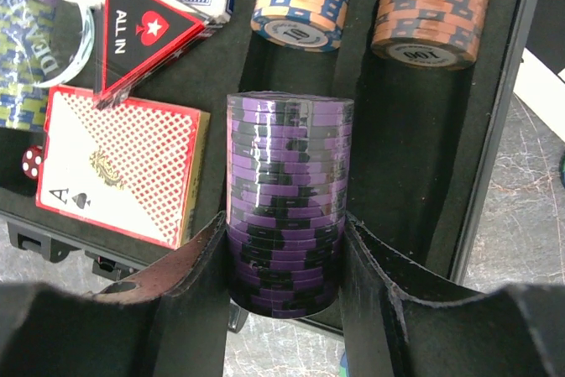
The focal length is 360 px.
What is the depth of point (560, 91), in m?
0.174
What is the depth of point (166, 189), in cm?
16.7
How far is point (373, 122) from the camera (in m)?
0.167
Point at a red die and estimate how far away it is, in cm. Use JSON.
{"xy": [33, 158], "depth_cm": 20.9}
